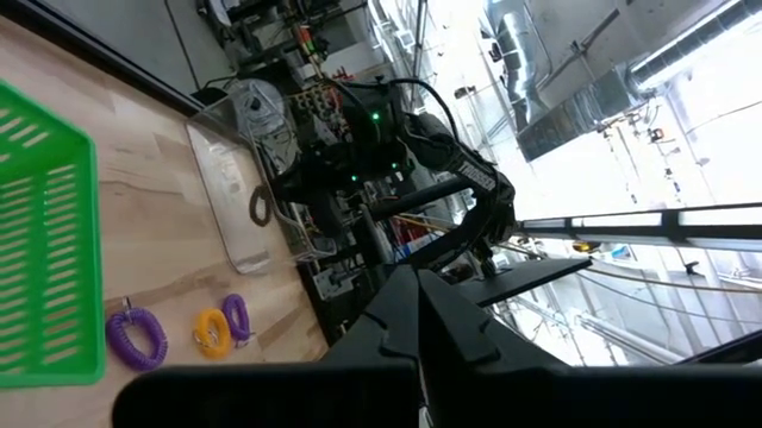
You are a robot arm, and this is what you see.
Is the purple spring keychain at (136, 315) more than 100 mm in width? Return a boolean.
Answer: false
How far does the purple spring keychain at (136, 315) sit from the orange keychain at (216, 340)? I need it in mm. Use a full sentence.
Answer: Measured in 3D, the distance from the orange keychain at (216, 340) to the purple spring keychain at (136, 315) is 118 mm.
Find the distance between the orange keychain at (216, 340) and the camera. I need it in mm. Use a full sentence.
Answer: The picture puts the orange keychain at (216, 340) at a depth of 437 mm.
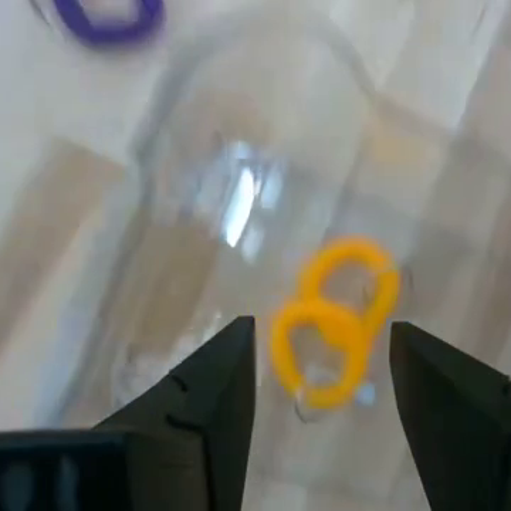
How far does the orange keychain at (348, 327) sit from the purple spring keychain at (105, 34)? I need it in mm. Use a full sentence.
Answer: Measured in 3D, the distance from the purple spring keychain at (105, 34) to the orange keychain at (348, 327) is 181 mm.
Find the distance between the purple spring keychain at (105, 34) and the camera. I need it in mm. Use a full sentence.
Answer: The picture puts the purple spring keychain at (105, 34) at a depth of 203 mm.
